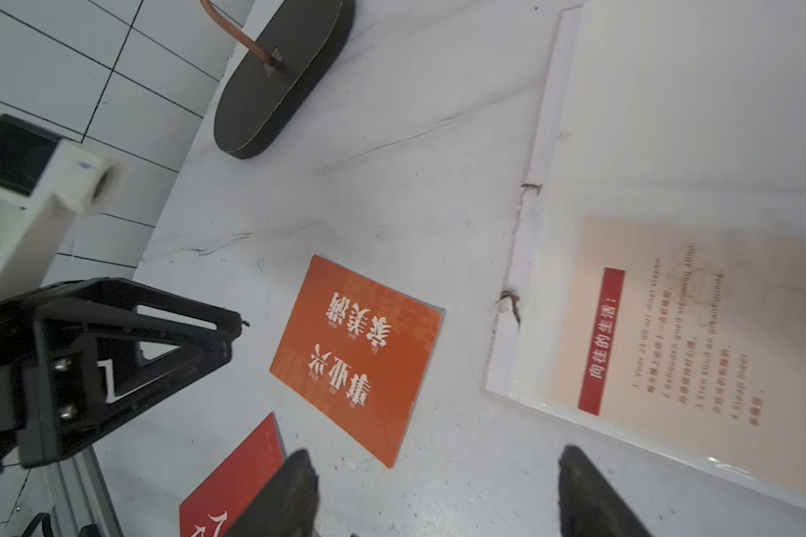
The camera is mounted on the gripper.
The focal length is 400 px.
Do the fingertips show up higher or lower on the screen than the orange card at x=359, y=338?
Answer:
lower
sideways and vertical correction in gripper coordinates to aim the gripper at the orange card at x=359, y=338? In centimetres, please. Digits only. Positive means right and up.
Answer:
[-5.7, -10.8]
